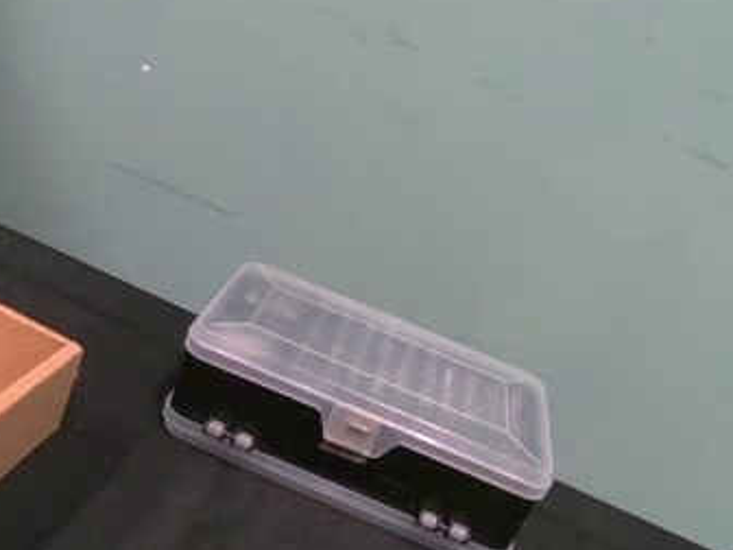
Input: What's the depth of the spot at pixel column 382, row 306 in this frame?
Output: I'd estimate 71.5 centimeters.
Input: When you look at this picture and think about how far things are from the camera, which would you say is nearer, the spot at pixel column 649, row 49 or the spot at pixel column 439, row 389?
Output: The spot at pixel column 439, row 389.
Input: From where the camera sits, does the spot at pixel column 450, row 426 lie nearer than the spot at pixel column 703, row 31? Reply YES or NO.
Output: YES.
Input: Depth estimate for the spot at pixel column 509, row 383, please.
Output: That's 41.1 centimeters.
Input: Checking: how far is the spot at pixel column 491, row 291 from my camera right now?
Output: Roughly 69.1 centimeters.
